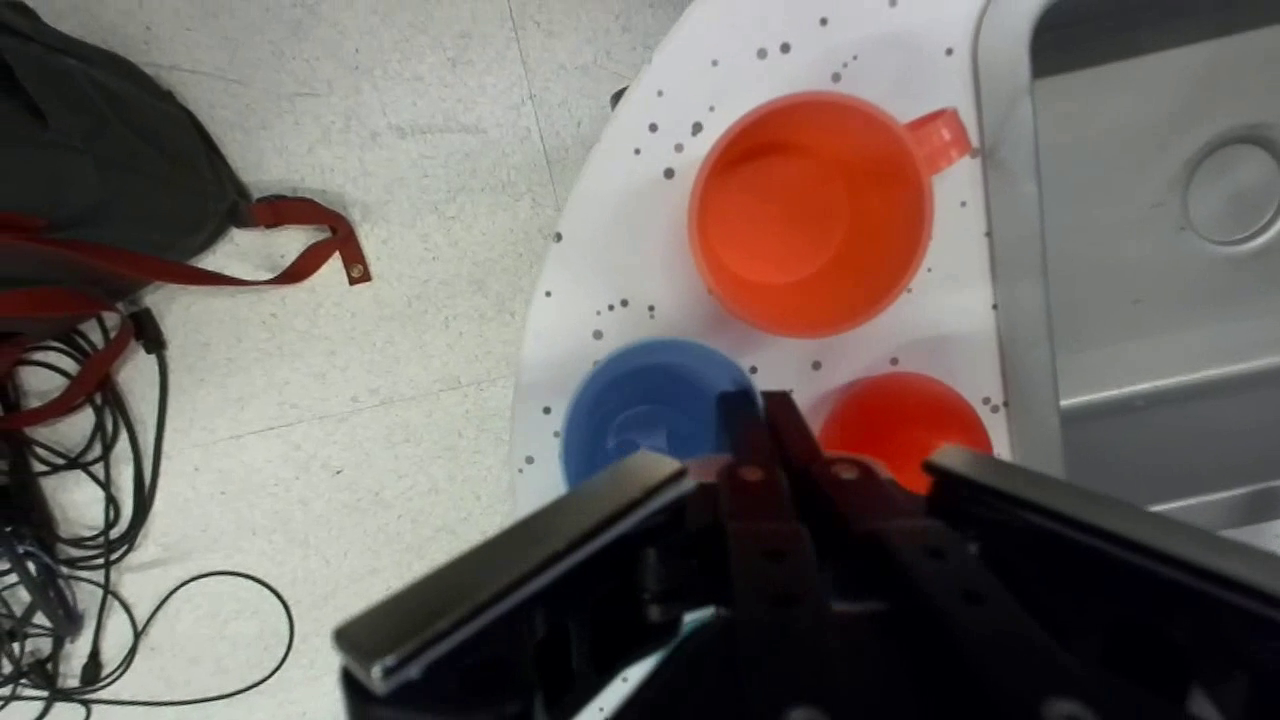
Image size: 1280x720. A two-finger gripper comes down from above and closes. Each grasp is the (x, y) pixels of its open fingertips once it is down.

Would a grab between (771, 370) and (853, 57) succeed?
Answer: Yes

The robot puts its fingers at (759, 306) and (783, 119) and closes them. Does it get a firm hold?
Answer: No

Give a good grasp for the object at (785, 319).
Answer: [[778, 361], [836, 64]]

